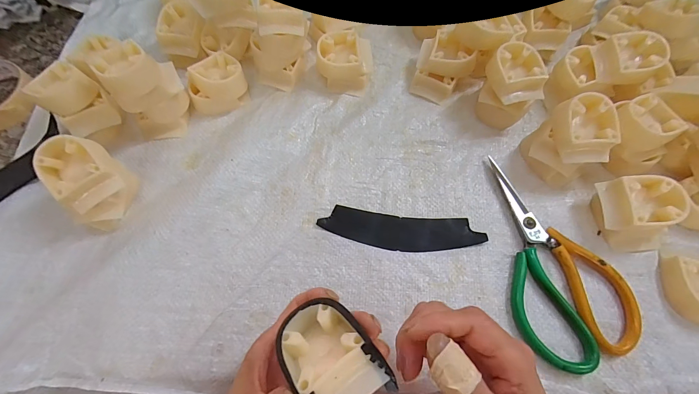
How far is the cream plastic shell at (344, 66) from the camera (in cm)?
36.1
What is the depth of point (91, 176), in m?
0.26
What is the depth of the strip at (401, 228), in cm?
30.3
